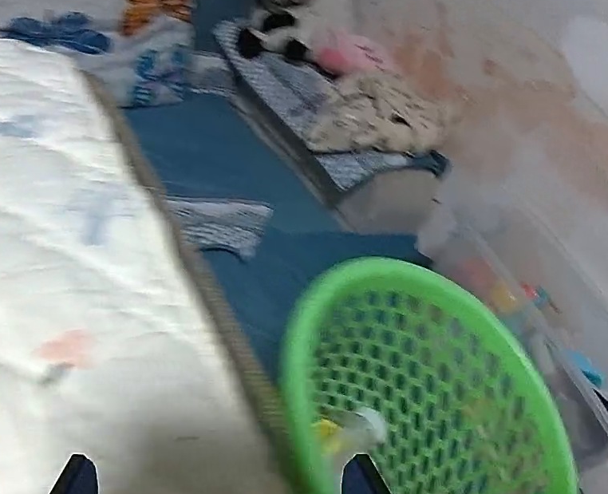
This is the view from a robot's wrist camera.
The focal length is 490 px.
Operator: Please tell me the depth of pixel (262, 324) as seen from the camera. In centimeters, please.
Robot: 70.6
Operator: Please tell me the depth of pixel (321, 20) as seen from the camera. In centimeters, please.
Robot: 113.8
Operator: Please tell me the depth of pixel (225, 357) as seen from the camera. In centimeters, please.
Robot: 25.8
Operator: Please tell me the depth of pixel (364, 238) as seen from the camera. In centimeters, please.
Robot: 102.4
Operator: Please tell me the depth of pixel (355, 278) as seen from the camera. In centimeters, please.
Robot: 33.8
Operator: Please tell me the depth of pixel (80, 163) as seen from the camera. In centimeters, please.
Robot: 32.4
